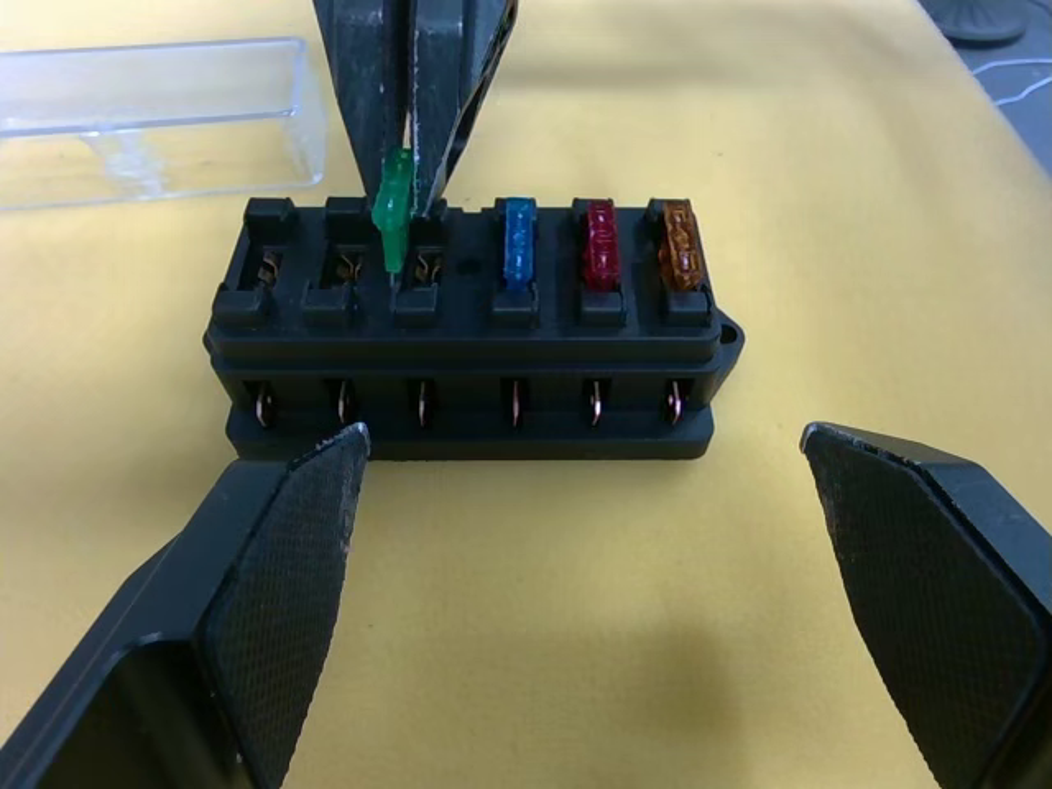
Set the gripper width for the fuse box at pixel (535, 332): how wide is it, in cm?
~4.8 cm
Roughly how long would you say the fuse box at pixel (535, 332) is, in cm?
~10.5 cm
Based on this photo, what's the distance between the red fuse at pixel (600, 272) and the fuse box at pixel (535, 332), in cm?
~1.6 cm
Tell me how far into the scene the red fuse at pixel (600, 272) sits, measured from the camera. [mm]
~114 mm
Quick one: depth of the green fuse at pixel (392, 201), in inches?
~4.2 in
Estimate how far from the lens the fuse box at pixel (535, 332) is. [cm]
~11.3 cm
